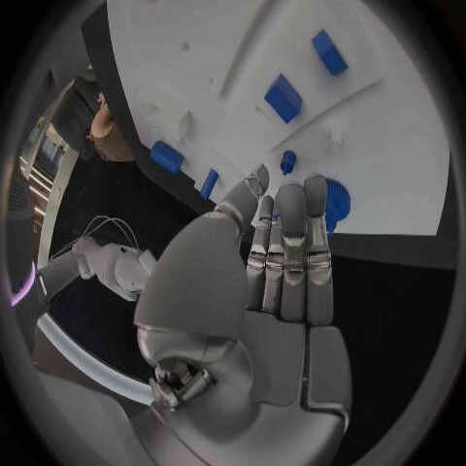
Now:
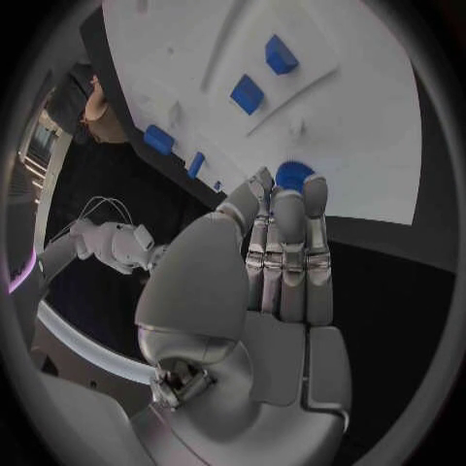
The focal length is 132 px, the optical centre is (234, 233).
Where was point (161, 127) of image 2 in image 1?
[169, 143]
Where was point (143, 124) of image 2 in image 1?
[149, 140]
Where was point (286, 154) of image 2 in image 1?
[316, 171]
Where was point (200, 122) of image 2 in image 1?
[216, 136]
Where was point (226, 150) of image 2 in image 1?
[245, 168]
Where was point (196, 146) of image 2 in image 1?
[209, 163]
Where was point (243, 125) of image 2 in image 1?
[269, 138]
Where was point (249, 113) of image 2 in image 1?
[287, 120]
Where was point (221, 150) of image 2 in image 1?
[239, 168]
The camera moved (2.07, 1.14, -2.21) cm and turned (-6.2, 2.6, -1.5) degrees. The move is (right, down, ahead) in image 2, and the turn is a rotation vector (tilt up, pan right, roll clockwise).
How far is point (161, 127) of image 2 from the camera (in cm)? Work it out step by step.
In image 1: (169, 143)
Lens distortion: too large to triangulate
Estimated depth ≈ 19.8 cm
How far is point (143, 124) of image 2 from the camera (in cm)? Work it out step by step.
In image 1: (149, 140)
Lens distortion: too large to triangulate
Estimated depth ≈ 21.2 cm
